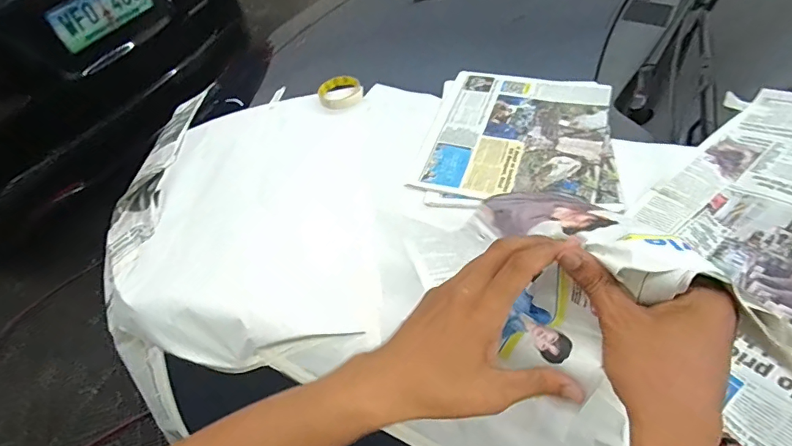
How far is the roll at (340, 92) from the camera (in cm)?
90.9
